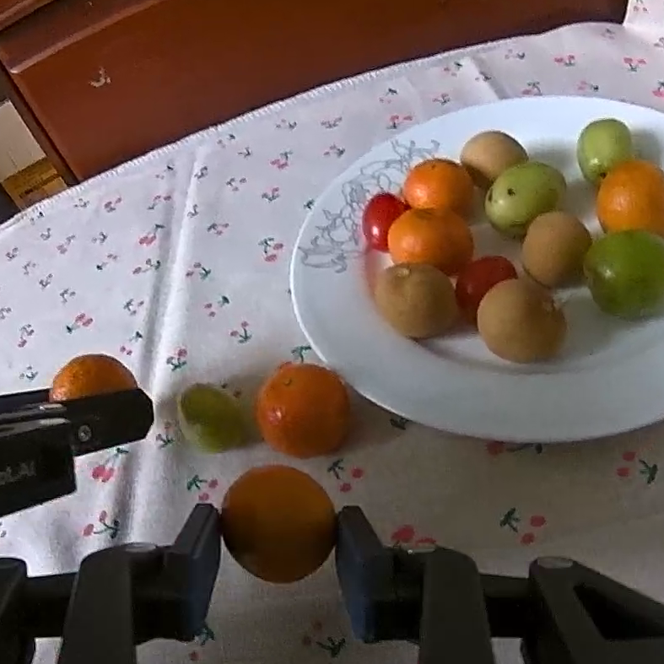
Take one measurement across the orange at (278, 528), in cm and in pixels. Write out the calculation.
Real size ~ 2.6 cm
Edge pixels: (278, 465), (278, 583)
Size in pixels = 583 - 465 = 118 px
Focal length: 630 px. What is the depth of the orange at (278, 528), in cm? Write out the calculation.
Depth = focal length * real size / size in pixels = 630 * 2.6 / 118 = 13.9 cm
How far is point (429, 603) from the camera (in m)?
0.079
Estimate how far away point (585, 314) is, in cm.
20.3
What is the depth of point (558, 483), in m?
0.174
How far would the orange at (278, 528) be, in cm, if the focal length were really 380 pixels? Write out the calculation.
Depth = focal length * real size / size in pixels = 380 * 2.6 / 118 = 8.4 cm
